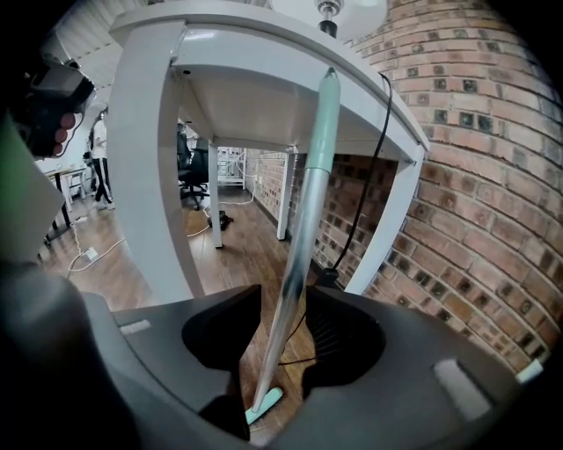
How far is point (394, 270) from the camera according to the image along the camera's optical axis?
0.371 m

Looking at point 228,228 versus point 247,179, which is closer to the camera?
point 228,228

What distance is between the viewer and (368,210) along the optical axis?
18.22 inches

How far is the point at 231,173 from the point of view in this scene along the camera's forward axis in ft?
9.082

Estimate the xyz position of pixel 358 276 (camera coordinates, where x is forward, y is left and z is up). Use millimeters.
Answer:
(410, -264, -190)

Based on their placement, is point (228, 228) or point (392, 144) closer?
point (392, 144)

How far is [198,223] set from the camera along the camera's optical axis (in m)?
1.180

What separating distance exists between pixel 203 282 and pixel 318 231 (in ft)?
2.315

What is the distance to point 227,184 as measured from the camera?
2.645 metres

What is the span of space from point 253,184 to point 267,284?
166.0 cm

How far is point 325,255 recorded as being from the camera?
0.699 m

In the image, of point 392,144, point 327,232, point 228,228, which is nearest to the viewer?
point 392,144

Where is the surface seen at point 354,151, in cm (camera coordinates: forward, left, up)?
(40.2, -25.4, 25.1)

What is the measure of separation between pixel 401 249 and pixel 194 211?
1.839 metres

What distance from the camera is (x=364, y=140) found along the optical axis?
33.5 cm

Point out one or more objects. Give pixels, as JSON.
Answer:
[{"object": "table", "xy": [263, 89]}, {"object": "broom", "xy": [301, 220]}]

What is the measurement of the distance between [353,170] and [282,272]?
664mm

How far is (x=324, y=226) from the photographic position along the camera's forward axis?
0.701m
